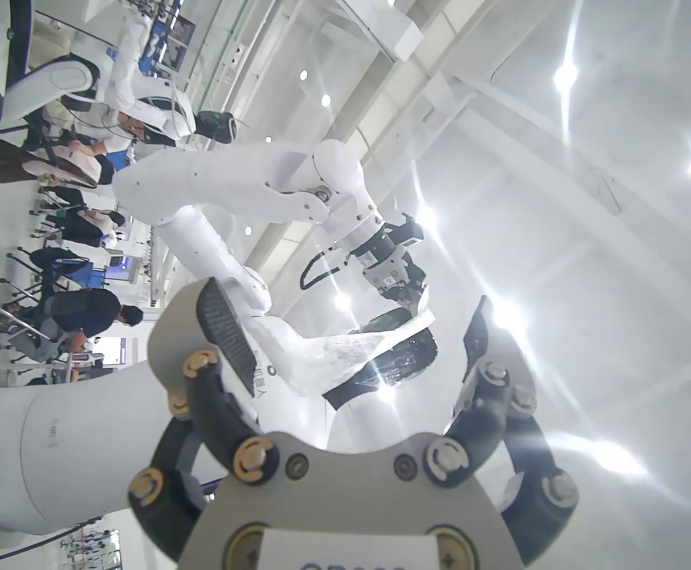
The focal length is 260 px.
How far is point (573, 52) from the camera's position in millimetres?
2798

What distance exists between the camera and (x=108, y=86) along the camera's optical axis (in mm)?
1159

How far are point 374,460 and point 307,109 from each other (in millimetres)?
6695

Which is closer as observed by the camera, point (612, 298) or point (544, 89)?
point (612, 298)

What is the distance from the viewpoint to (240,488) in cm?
5.8

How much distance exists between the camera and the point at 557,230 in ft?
10.354

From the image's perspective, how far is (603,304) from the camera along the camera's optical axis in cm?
277.0

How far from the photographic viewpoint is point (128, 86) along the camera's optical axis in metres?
1.196

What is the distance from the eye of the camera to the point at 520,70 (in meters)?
3.350

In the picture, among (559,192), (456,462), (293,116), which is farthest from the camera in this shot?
(293,116)

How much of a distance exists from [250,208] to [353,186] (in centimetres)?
14.6

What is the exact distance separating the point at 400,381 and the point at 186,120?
183.1 centimetres

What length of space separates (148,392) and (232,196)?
323mm

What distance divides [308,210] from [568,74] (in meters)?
4.508

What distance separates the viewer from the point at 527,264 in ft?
11.284

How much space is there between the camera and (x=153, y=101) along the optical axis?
134.2cm

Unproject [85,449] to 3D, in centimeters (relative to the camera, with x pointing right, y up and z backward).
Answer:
(-36.6, -22.5, -31.9)

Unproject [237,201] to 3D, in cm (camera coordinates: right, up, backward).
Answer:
(-15.7, 11.6, -35.0)

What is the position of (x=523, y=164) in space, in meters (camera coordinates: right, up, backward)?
(2.332, 1.641, -3.418)

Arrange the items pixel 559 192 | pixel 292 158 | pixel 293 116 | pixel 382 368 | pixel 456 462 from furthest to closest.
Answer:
pixel 293 116
pixel 559 192
pixel 382 368
pixel 292 158
pixel 456 462

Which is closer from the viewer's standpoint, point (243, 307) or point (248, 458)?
point (248, 458)

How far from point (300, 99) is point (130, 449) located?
6.593 metres

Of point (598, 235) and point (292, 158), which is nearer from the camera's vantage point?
point (292, 158)
